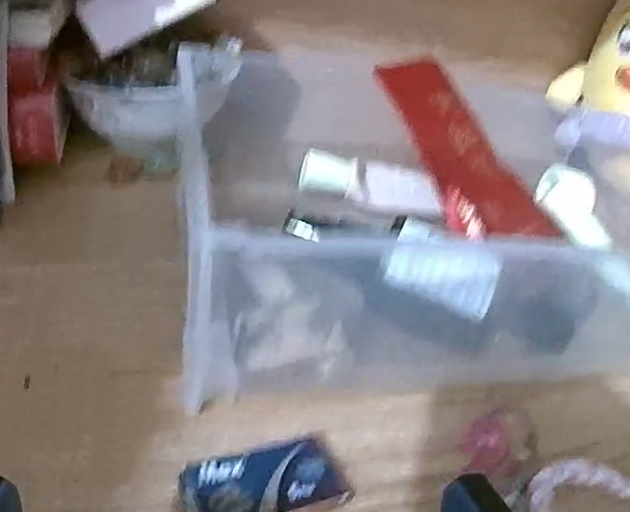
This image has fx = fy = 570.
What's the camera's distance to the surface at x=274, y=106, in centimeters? 29.8cm
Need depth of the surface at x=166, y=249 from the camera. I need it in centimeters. 26.7cm
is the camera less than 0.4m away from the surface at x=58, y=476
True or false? true
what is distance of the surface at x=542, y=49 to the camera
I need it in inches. 17.5in
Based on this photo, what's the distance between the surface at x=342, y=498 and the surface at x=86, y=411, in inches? 3.7in
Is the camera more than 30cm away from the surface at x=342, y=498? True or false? false
